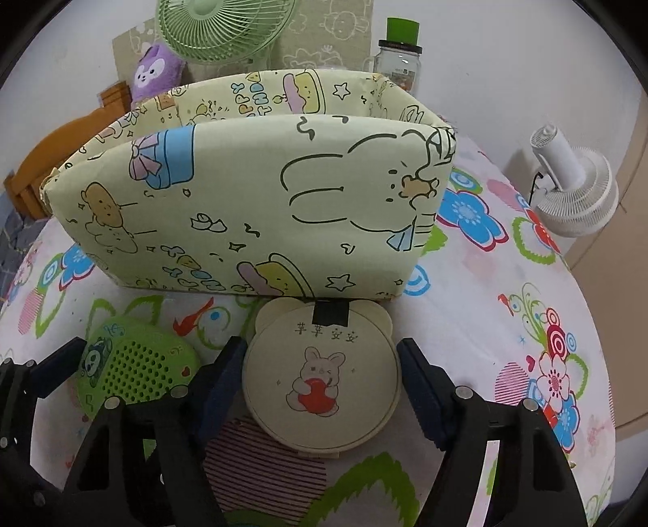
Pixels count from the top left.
Camera-wise, pixel (475,319) or pixel (339,491), which is closer? Answer in JSON.
=> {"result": "pixel (339,491)"}
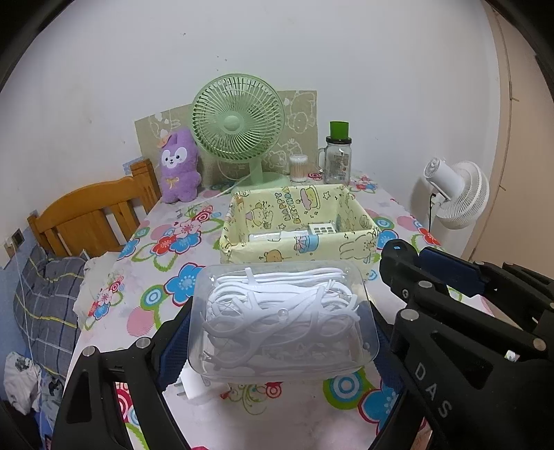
Camera-wise, pixel (275,184) or pixel (402,215), which is closer? Answer in JSON.
=> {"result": "pixel (402,215)"}
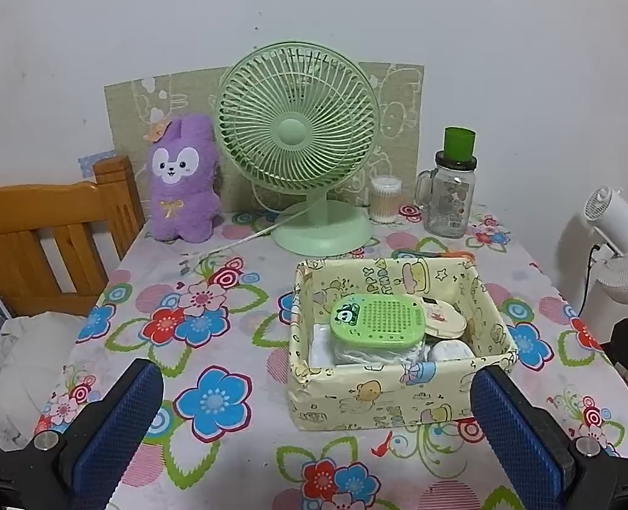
Camera-wise, pixel (260,191) or pixel (196,8), which is closer? Answer in JSON.
=> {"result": "pixel (196,8)"}
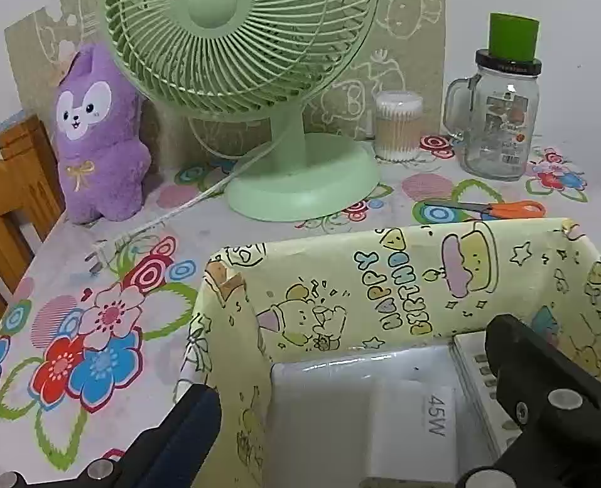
Camera-wise, pixel (505,199) or pixel (332,62), which is closer? Answer in JSON.
=> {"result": "pixel (332,62)"}
